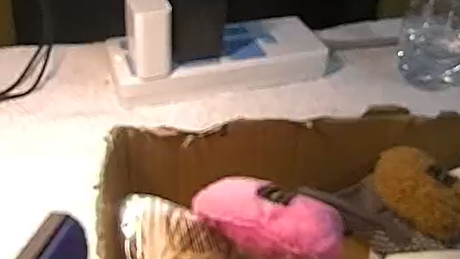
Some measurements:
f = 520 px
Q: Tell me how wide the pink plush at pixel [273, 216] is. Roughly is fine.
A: 33 millimeters
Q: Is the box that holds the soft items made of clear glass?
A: No, the box that holds the soft items appears to be made of brown cardboard.
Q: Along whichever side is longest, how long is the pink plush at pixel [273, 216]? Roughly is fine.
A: 74 millimeters
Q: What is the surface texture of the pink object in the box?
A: The pink object has a soft, fuzzy texture.
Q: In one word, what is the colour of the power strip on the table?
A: White
